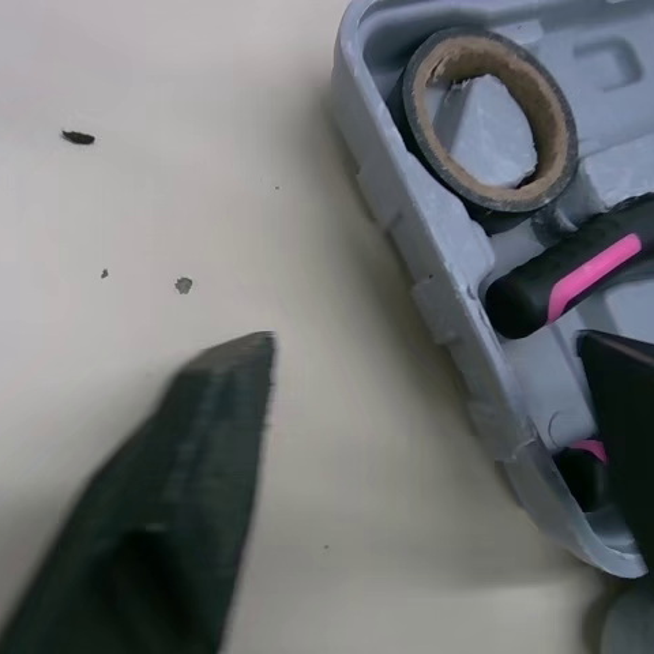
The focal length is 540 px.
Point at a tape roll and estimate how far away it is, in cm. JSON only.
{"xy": [428, 156], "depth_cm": 10.1}
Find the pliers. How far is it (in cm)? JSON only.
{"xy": [612, 260], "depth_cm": 11.1}
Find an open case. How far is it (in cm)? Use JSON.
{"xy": [410, 258], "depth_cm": 10.4}
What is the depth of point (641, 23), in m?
0.139
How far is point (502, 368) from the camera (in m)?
0.097
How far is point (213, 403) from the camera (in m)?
0.070
